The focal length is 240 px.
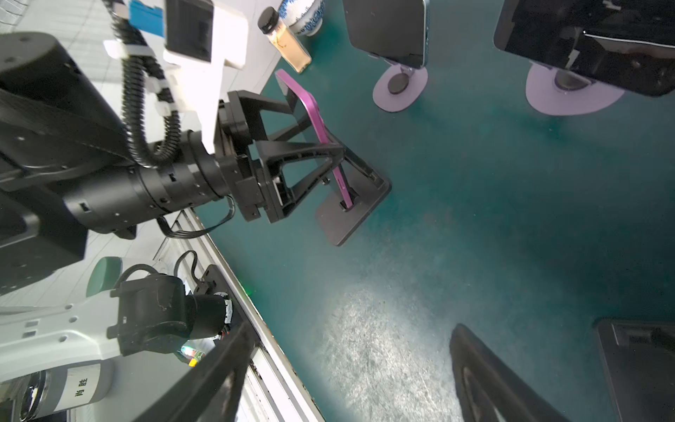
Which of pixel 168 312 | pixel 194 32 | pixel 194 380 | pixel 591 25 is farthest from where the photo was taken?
pixel 168 312

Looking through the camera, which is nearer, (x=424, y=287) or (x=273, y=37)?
(x=424, y=287)

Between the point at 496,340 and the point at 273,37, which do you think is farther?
the point at 273,37

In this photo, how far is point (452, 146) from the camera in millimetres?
302

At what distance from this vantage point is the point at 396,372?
26.0 cm

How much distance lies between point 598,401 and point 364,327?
20.5cm

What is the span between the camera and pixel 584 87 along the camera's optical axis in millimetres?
246

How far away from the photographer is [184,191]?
0.627 ft

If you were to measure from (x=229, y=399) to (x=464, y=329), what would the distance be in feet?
0.27

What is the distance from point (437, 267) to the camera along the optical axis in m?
0.27

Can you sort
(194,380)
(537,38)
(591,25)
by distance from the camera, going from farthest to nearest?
(537,38) → (591,25) → (194,380)

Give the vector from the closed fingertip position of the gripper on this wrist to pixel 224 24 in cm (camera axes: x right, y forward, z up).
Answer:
(-7.6, 5.1, 15.3)

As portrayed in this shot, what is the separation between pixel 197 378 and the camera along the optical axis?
6.2 centimetres

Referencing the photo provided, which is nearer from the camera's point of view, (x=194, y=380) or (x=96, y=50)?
(x=194, y=380)

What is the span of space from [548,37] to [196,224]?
666 millimetres

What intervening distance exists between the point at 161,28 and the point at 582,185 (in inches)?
13.97

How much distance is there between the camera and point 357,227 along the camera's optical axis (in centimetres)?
33.7

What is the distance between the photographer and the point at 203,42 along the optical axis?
0.14 meters

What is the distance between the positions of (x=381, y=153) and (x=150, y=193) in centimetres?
27.1

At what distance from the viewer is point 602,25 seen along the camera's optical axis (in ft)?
0.60

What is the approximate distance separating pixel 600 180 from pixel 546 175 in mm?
40

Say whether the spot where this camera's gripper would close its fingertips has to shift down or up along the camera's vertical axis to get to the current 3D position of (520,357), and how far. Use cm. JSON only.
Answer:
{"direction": "down", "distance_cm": 8.0}

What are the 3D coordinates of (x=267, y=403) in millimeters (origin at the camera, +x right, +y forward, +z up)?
(-115, 329, -260)

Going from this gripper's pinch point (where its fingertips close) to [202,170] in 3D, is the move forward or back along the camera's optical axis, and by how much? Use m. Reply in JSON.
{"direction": "forward", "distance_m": 0.097}

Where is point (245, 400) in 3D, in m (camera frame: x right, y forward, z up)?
(-0.152, 0.345, -0.269)

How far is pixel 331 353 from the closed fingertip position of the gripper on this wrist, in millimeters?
247

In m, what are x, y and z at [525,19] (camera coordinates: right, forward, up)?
(0.163, 0.221, 0.160)
